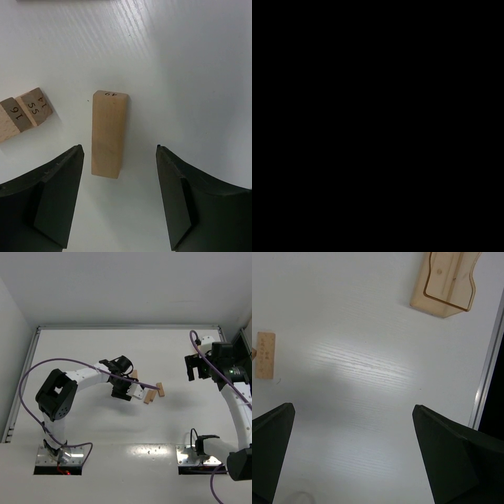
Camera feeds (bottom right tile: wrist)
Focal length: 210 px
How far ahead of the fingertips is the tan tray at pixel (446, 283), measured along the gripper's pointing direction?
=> 29.3 cm
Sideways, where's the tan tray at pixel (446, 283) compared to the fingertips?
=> 17.1 cm to the right
